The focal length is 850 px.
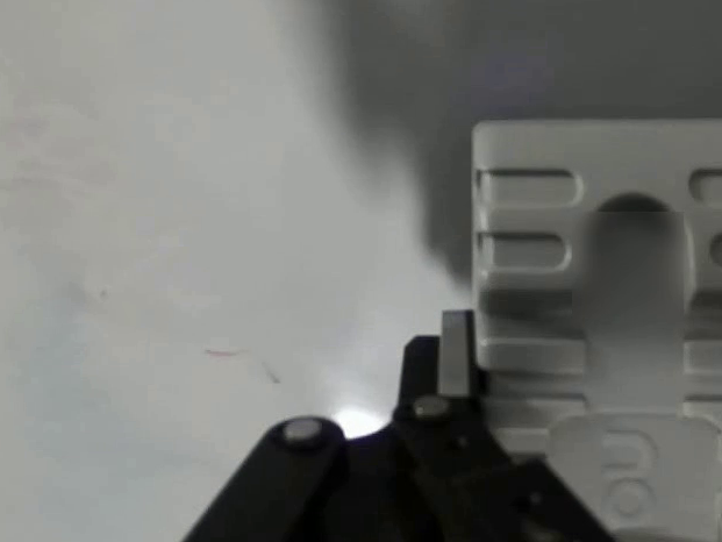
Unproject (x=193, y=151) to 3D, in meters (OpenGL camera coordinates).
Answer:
(-0.036, 0.026, -0.192)

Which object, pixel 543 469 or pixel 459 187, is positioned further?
pixel 459 187

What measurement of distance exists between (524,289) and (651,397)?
2.9 cm

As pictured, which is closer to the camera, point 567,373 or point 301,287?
point 567,373

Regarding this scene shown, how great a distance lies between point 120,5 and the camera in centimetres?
18.3

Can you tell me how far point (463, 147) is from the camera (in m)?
0.18

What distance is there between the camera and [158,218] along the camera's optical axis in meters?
0.20

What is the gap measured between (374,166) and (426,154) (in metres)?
0.01

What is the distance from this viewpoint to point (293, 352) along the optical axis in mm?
207

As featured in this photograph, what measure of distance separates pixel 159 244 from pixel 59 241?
0.02 m

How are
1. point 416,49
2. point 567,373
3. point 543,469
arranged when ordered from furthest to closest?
point 416,49
point 567,373
point 543,469

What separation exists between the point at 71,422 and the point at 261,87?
0.10 meters

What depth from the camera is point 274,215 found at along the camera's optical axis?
19.6 centimetres

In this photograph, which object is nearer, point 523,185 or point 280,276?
point 523,185

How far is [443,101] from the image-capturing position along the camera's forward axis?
0.18 metres

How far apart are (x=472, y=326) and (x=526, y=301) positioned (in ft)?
0.07

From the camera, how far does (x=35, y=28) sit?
0.19 m

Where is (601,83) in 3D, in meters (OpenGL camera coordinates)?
(0.052, 0.040, -0.177)

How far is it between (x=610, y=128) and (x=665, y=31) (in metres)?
0.04

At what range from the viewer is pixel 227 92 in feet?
0.61

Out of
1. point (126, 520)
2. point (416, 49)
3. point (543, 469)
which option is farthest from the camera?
point (126, 520)

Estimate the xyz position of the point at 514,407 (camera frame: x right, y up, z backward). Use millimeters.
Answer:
(26, -23, -142)

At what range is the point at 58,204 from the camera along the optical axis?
200mm
